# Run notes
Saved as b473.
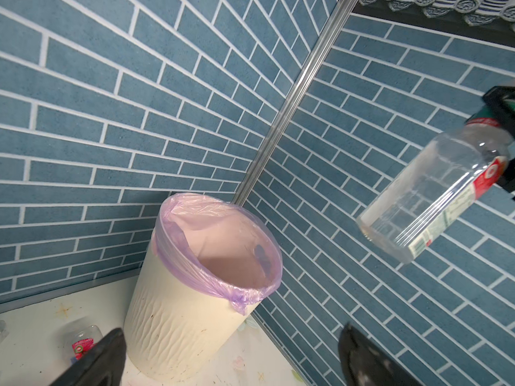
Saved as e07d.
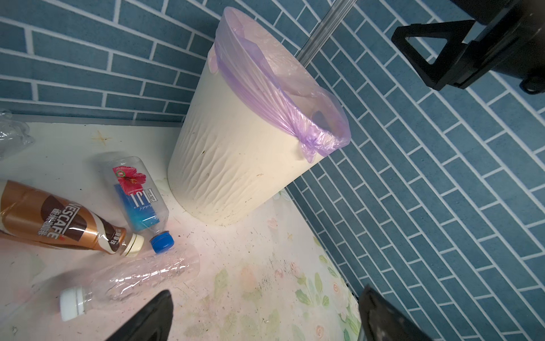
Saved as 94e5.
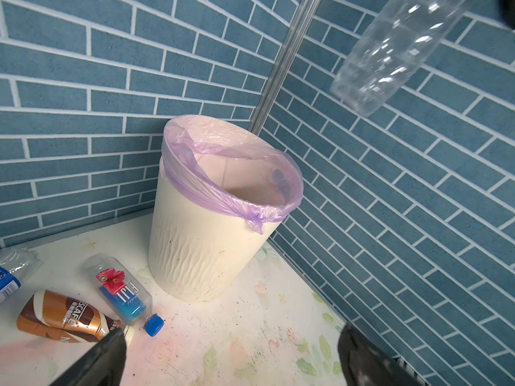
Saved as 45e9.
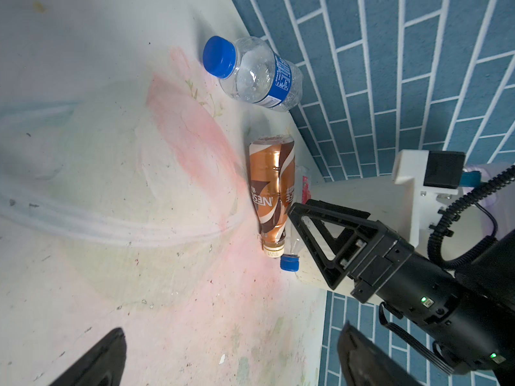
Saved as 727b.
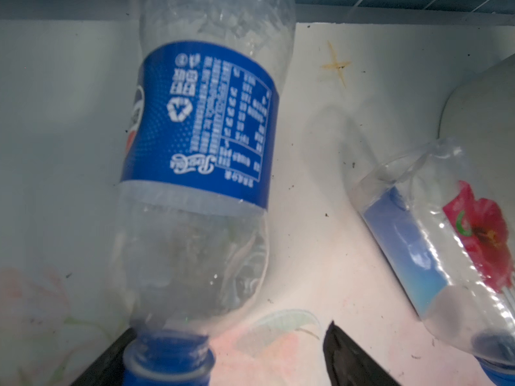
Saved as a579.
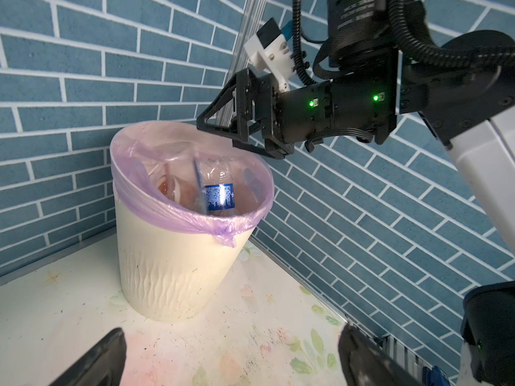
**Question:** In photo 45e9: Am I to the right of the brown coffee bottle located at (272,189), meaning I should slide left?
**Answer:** No.

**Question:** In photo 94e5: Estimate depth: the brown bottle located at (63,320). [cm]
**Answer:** 33.2

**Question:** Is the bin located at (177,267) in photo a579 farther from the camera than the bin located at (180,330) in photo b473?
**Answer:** No.

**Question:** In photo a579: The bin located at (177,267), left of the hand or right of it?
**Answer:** left

